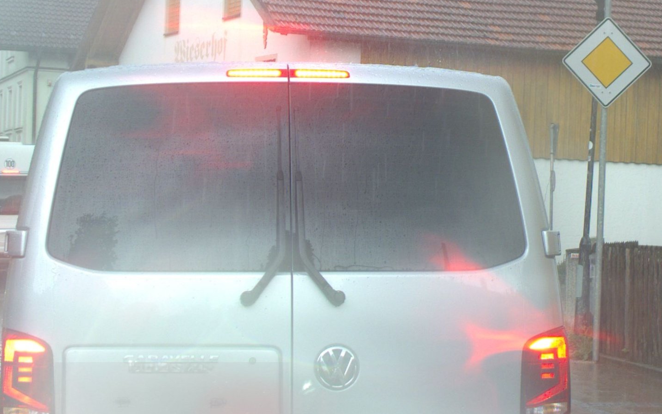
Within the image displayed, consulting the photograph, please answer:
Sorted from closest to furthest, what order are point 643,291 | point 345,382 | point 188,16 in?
point 345,382
point 643,291
point 188,16

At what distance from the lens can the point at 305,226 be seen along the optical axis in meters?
4.73

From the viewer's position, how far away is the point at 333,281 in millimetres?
4687

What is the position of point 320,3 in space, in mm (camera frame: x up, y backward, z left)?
(3966, -31152, 213)

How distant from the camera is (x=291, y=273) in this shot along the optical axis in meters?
4.67

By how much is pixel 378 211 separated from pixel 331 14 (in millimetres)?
26361

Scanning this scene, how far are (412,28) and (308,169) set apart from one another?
26.8 meters

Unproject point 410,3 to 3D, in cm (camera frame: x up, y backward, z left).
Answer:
(410, -3222, -161)

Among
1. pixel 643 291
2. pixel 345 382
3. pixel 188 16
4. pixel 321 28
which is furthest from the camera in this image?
pixel 188 16

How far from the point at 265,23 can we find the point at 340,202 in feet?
96.1

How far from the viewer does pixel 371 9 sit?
31.6 m

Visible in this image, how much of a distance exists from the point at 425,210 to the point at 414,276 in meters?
0.20

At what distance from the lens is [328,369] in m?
4.71

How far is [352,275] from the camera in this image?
15.5 feet

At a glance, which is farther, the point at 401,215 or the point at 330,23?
the point at 330,23

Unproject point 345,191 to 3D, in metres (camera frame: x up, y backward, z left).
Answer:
(0.04, -4.68, -0.04)

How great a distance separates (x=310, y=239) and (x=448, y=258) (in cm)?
45

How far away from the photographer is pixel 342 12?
3119cm

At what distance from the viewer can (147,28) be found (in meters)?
40.8

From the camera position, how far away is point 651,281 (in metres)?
13.7

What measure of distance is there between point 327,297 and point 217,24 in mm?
32113

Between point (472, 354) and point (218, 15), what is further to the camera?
point (218, 15)

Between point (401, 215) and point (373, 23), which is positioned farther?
point (373, 23)
